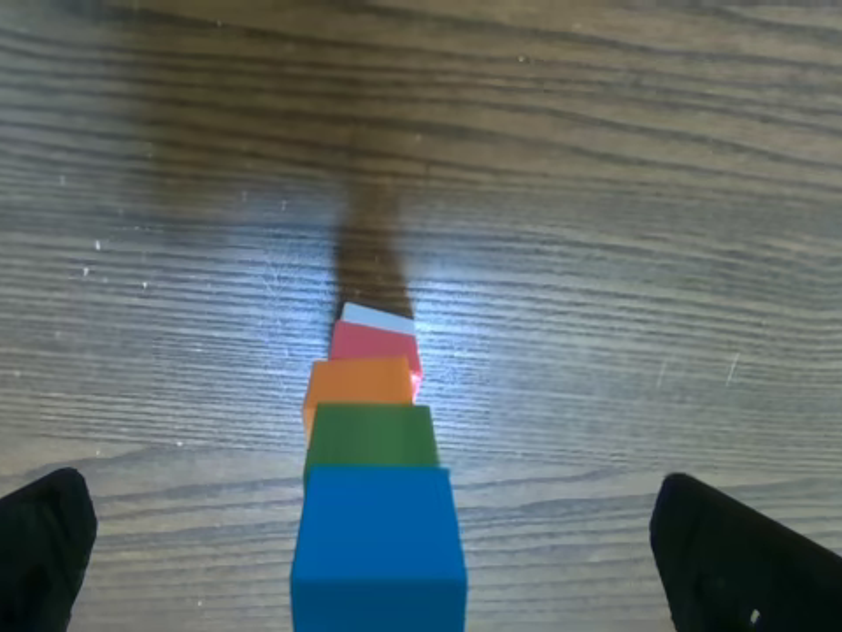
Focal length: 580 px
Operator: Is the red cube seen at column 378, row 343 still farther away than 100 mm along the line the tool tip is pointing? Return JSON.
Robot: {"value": false}
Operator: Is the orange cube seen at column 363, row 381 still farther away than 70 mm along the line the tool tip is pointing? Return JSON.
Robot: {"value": false}
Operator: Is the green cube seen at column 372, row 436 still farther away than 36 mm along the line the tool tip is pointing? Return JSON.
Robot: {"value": false}
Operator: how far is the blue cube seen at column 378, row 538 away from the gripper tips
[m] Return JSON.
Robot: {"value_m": 0.008}
